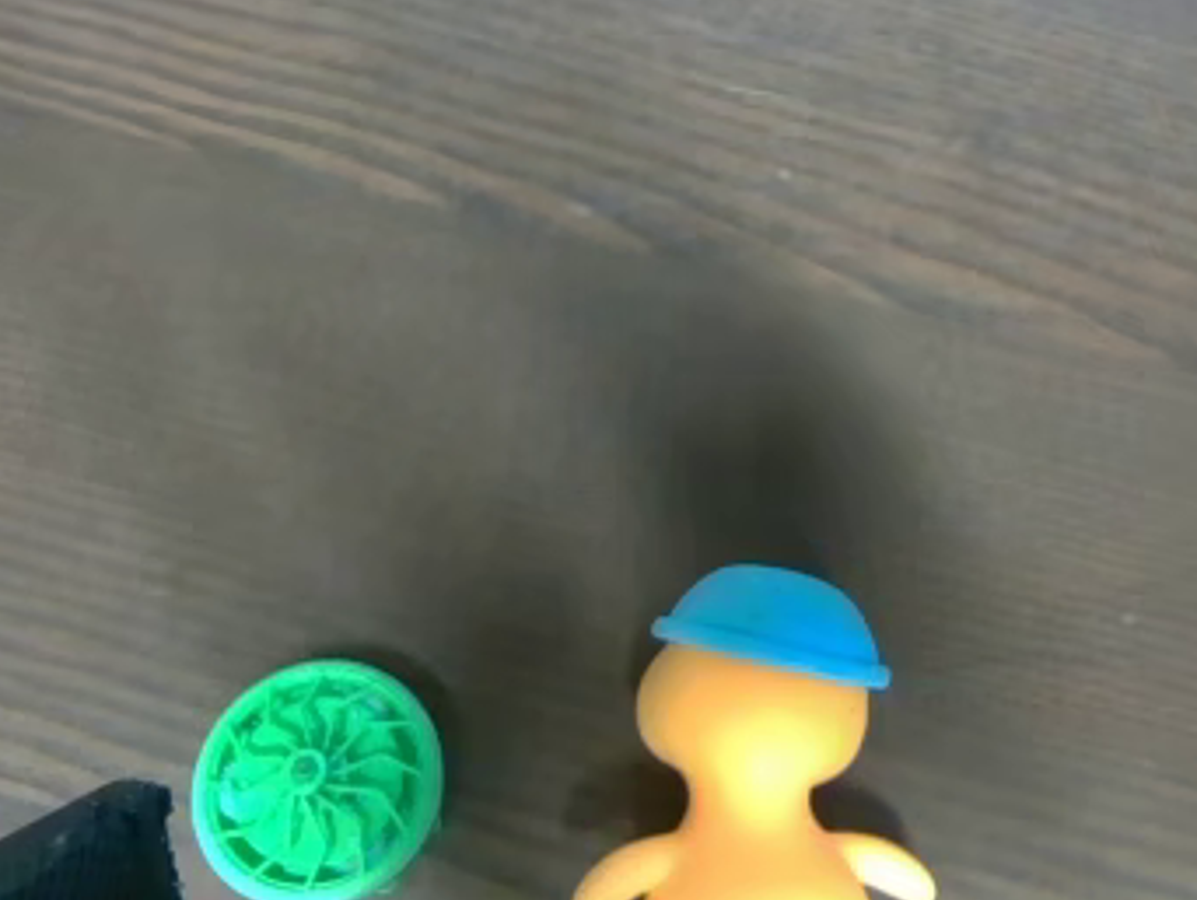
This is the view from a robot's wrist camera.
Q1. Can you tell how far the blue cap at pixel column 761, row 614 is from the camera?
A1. around 247 millimeters

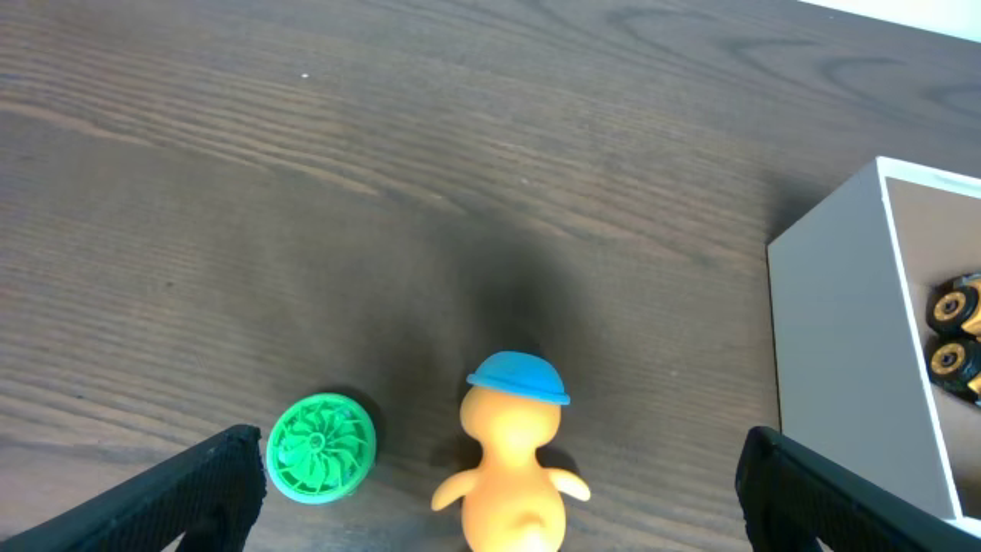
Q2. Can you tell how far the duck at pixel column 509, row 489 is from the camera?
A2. around 228 millimeters

